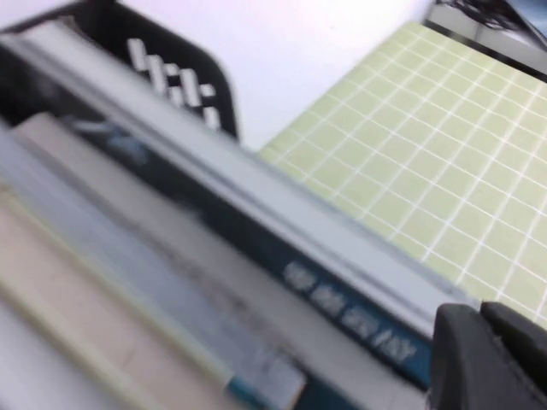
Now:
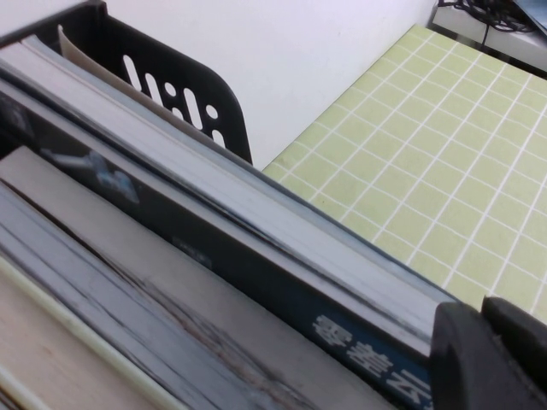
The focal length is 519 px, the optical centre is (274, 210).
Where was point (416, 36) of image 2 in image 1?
[410, 32]
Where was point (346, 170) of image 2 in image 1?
[335, 156]
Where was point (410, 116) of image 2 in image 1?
[399, 108]
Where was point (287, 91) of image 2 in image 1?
[280, 80]
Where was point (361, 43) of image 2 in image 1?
[353, 36]
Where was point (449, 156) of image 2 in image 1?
[433, 146]
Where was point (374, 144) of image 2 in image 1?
[363, 133]
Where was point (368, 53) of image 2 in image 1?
[361, 46]
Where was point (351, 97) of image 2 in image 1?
[344, 88]
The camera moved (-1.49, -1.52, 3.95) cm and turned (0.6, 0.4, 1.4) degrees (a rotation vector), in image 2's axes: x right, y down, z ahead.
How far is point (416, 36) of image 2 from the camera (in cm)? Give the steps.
In image 1: (410, 32)
Lens distortion: small
Corrected for the turn = (410, 32) rotated by (-0.6, -0.4, -1.4) degrees = (401, 35)
Parallax in x = 401 − 416 = -15 px
Pixels from centre = 401 − 274 = 127 px
Depth = (focal length × move right − pixels from centre × move ahead) / parallax = (519 × (-1.49) − 127 × 3.95) / (-15) = (-773.31 − 501.65) / (-15) = -1274.96 / (-15) = 85.0 cm
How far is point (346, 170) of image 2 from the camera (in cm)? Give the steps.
In image 1: (335, 156)
Lens distortion: small
Corrected for the turn = (335, 156) rotated by (-0.6, -0.4, -1.4) degrees = (330, 160)
Parallax in x = 330 − 346 = -16 px
Pixels from centre = 330 − 274 = 56 px
Depth = (focal length × move right − pixels from centre × move ahead) / parallax = (519 × (-1.49) − 56 × 3.95) / (-16) = (-773.31 − 221.2) / (-16) = -994.51 / (-16) = 62.2 cm
